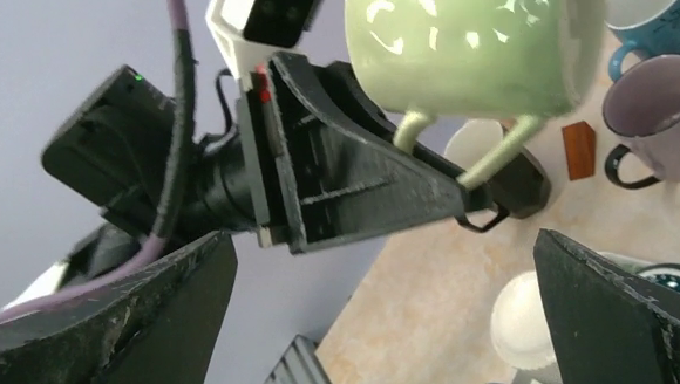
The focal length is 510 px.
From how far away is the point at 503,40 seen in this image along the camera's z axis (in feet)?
0.558

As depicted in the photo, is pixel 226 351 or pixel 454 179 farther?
pixel 226 351

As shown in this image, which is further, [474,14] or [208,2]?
[208,2]

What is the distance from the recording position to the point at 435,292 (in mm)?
634

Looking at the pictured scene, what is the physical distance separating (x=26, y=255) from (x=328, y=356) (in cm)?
40.5

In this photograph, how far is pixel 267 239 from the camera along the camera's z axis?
0.246 m

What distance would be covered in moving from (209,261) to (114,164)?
0.618ft

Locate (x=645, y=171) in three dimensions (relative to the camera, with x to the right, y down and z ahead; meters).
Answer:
(0.306, -0.020, 0.474)

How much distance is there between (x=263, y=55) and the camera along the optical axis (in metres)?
0.280

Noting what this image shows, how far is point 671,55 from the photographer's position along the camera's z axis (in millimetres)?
411

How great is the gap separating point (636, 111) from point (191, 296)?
46.1 cm

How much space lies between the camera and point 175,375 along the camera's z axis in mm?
115

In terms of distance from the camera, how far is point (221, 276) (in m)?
0.142

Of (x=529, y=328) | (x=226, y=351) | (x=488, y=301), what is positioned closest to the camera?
(x=529, y=328)

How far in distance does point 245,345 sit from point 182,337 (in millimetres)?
726

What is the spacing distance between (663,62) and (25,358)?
499 mm

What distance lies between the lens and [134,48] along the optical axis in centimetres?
63.5

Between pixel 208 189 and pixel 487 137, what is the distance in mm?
343

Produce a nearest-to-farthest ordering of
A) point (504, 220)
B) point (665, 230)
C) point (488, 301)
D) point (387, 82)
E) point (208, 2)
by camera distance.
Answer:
point (387, 82) < point (665, 230) < point (488, 301) < point (504, 220) < point (208, 2)

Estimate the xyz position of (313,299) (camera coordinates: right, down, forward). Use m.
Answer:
(-0.039, 0.171, 0.827)

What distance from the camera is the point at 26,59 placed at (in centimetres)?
60.3

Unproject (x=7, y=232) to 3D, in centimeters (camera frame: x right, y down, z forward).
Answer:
(-39.1, 4.7, 64.8)
